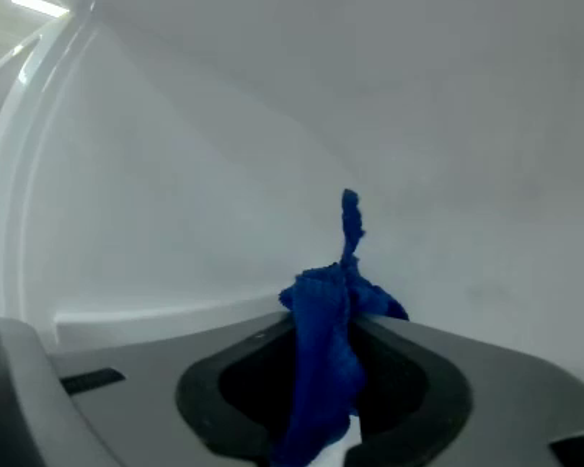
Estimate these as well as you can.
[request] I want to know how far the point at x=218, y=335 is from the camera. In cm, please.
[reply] 8.3 centimetres or so.
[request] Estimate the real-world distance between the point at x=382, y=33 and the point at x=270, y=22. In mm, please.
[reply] Around 90 millimetres, point to point.
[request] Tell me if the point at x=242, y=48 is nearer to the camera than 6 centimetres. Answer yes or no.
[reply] no
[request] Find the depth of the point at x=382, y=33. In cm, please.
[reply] About 9.4 centimetres from the camera.
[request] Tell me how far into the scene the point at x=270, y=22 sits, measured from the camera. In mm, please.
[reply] Depth: 125 millimetres.
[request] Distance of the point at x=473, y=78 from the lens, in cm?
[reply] Somewhere near 7.3 centimetres.
